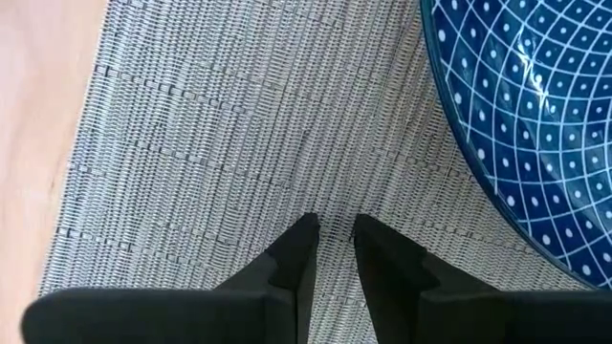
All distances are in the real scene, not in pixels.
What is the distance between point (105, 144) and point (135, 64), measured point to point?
26 mm
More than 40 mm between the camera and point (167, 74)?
Yes
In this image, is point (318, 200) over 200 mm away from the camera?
No
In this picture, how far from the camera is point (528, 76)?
91 mm
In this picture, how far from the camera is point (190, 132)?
95 mm
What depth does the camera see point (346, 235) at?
100 mm
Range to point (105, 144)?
93 mm
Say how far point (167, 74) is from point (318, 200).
59 mm
